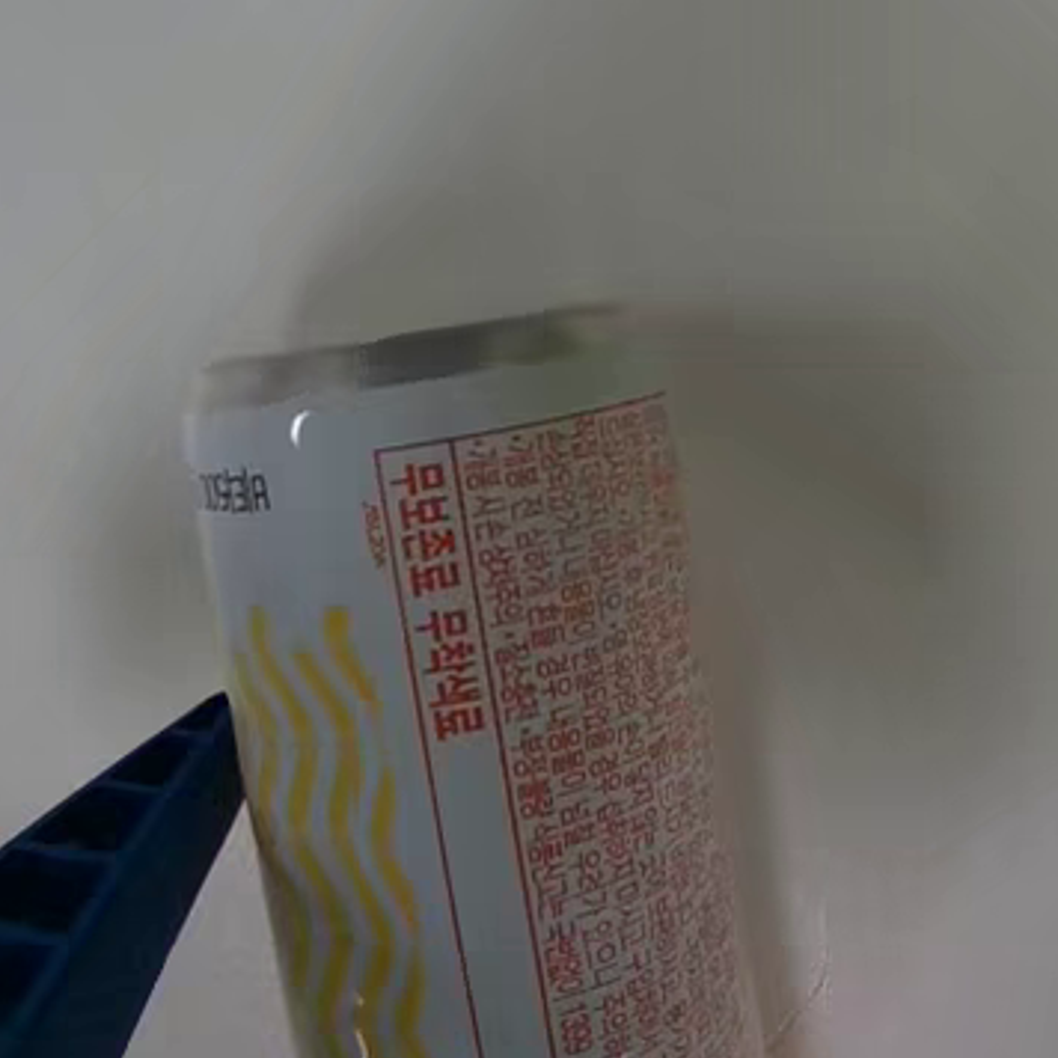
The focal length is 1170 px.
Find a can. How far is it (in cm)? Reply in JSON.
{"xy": [471, 702], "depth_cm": 10.8}
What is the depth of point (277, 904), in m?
0.12
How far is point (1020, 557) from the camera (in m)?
0.16
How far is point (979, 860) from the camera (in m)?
0.16
